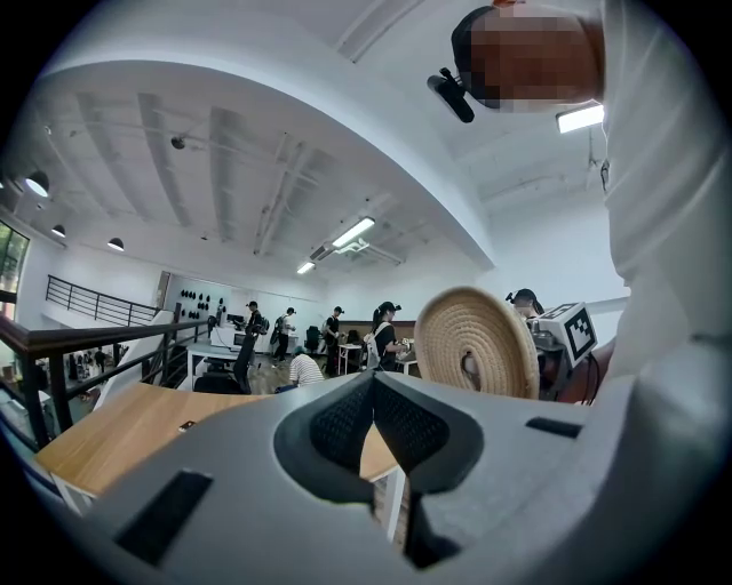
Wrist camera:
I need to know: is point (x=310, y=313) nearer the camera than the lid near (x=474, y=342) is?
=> no
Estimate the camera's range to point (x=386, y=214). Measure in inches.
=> 119.9 in
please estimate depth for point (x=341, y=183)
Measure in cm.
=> 256.5 cm
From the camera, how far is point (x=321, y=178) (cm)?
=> 249.4 cm
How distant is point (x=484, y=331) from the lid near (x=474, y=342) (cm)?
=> 1.8 cm
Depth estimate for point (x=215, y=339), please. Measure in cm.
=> 182.7 cm
